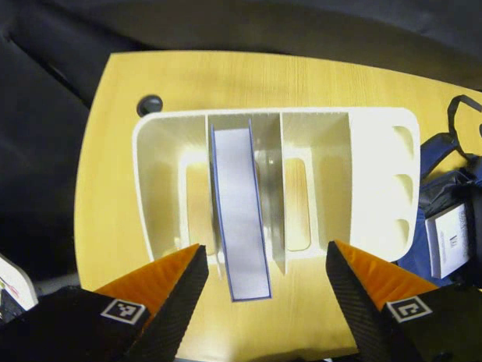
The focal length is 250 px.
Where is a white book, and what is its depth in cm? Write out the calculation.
Location: (233, 165)
Edges: (216, 215), (260, 210)
Size in pixels = √((260 - 216)² + (215 - 210)²) = 44 px
Actual size ≈ 3.2 cm
Depth = focal length · actual size / size in pixels = 250 · 3.2 / 44 = 18.2 cm
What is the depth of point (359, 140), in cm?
25.7
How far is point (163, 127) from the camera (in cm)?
26.0
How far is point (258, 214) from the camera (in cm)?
17.0
